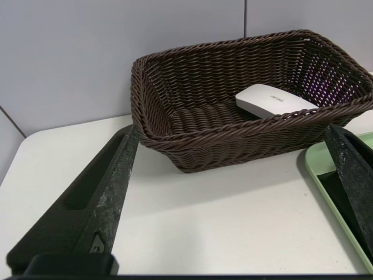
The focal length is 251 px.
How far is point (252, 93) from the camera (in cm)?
39.4
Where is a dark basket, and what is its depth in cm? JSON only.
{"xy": [235, 136], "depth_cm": 26.4}
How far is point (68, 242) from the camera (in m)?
0.063
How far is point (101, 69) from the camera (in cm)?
39.0
